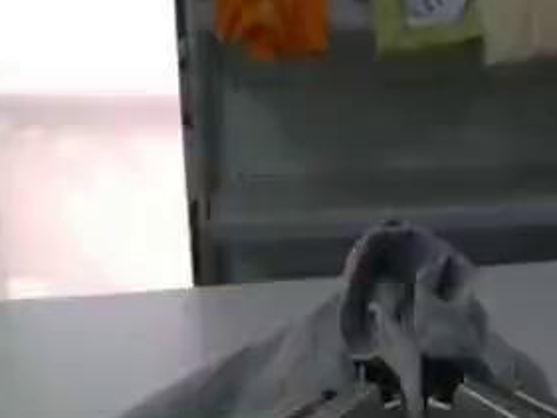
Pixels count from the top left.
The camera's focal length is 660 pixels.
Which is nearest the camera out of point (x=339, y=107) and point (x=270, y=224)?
point (x=270, y=224)
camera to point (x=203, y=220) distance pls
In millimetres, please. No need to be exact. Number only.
1075
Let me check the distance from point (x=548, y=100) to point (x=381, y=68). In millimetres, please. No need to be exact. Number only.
422
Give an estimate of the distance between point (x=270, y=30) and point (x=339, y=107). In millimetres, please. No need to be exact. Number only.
452
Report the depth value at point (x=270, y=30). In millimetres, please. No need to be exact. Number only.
1080
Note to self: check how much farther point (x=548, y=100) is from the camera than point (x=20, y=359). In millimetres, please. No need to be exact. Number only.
1024
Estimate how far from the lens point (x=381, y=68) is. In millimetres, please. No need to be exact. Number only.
1486
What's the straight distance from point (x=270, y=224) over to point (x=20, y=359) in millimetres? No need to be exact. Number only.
670
